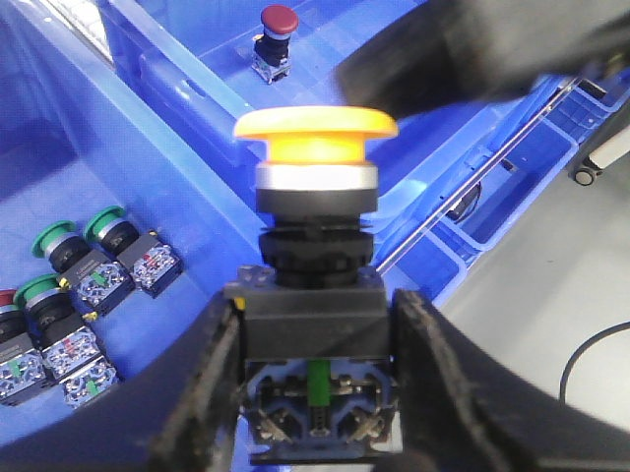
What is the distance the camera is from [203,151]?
1.176 ft

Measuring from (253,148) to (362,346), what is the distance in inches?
9.14

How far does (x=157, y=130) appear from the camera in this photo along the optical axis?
0.960 ft

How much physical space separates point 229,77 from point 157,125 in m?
0.27

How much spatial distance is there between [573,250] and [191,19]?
120.8cm

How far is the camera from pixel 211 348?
8.9cm

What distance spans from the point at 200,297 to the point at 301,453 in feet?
1.02

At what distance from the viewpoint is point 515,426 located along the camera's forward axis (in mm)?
63

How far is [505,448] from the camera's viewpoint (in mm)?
61

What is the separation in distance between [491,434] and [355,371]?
50 millimetres

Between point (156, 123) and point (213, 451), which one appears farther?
point (156, 123)

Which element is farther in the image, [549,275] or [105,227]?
[549,275]

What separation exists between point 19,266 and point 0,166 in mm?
104

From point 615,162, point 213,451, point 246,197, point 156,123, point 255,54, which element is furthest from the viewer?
point 615,162

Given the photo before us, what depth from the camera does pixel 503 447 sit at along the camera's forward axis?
0.202 ft

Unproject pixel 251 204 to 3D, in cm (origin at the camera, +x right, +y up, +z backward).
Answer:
(-4.9, 0.8, -36.4)

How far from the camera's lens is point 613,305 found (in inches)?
48.92

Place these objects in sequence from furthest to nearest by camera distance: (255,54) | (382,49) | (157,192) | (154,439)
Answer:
(255,54)
(157,192)
(382,49)
(154,439)

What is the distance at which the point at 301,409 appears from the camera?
112 mm

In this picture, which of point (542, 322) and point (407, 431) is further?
point (542, 322)

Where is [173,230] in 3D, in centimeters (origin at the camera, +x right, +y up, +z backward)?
(-10.7, -1.2, -36.5)

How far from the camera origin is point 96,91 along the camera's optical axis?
0.31 m

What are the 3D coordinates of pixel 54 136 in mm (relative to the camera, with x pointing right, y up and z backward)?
(-245, 73, -457)
